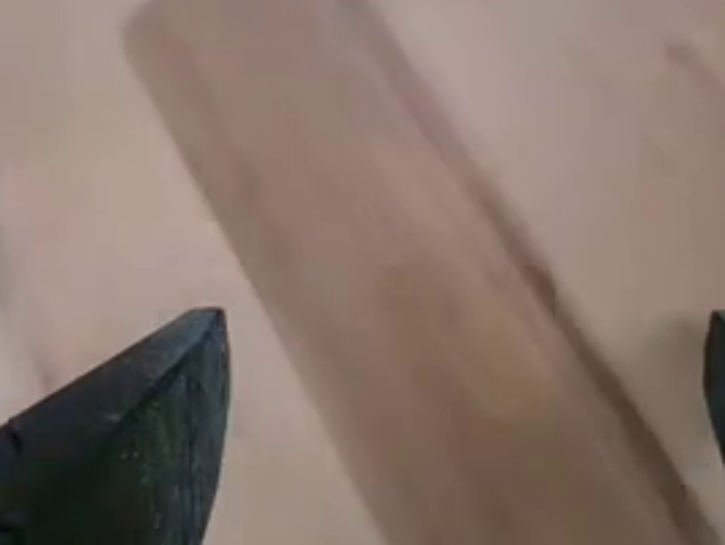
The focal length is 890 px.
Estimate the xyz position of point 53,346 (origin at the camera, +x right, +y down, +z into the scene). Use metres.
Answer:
(-0.057, 0.013, 0.168)

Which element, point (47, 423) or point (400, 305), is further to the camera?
point (400, 305)

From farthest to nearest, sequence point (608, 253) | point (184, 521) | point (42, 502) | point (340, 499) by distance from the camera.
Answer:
point (340, 499), point (608, 253), point (184, 521), point (42, 502)

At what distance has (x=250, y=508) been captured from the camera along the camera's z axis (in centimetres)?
15.3

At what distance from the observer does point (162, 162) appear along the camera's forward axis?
0.500 ft

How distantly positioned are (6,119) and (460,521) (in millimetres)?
109

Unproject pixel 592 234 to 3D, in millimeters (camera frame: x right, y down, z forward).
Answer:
(32, -5, 123)

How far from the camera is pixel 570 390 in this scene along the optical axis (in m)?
0.127

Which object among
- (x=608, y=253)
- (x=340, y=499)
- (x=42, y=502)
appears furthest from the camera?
(x=340, y=499)

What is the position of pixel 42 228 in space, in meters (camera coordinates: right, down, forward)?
(-0.059, -0.008, 0.166)

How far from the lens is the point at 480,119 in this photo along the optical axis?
0.418ft

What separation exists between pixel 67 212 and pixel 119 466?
0.321 ft

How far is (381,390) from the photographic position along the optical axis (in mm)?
140

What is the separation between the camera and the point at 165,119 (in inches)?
5.94

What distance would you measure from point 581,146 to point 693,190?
16 mm

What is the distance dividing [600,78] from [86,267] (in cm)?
9.6

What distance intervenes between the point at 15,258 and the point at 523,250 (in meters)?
0.098

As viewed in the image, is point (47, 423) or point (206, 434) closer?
point (47, 423)

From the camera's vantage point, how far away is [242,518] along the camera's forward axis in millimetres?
154

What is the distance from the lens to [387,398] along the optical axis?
13.9 centimetres

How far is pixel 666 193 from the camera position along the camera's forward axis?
11.8cm

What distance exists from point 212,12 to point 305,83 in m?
0.021

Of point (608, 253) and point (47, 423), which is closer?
point (47, 423)
